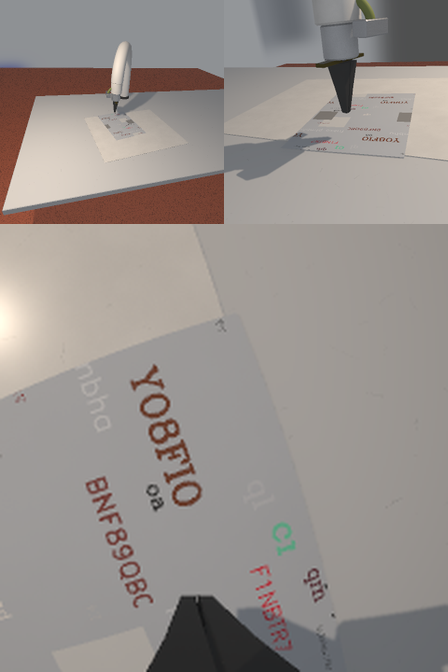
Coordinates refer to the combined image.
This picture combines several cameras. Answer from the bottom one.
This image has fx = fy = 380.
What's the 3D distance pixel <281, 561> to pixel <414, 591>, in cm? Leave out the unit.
8.7

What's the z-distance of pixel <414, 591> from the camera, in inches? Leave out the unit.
7.4

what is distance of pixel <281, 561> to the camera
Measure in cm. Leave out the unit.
17.3

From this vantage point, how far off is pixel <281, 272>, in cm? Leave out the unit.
17.6

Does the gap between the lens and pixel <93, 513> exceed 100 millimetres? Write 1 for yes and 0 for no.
1

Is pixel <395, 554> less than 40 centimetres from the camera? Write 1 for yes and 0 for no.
1

